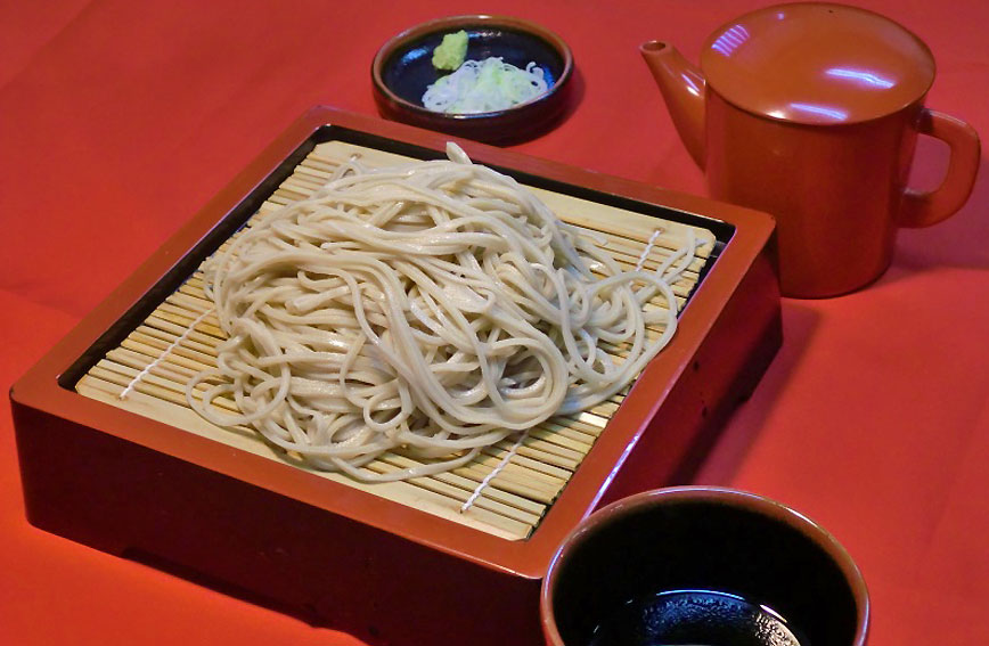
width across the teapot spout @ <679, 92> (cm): 1.6
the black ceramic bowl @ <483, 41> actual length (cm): 8.8
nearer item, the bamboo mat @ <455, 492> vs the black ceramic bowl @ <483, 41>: bamboo mat
